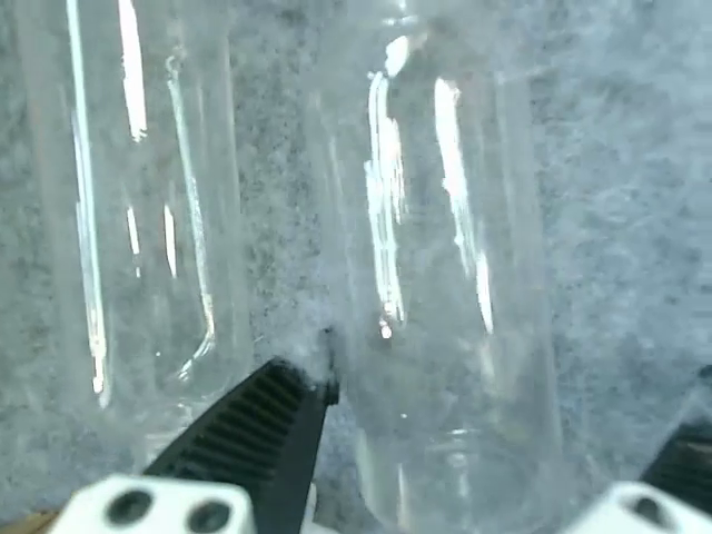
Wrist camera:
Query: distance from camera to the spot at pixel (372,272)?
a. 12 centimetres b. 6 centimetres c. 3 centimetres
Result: a. 12 centimetres
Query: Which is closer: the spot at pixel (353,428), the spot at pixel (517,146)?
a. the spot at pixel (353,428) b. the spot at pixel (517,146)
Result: b. the spot at pixel (517,146)
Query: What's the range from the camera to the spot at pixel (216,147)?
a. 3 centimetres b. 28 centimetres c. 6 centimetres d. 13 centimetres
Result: d. 13 centimetres
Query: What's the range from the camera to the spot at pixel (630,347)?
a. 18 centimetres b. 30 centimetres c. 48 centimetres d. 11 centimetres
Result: d. 11 centimetres
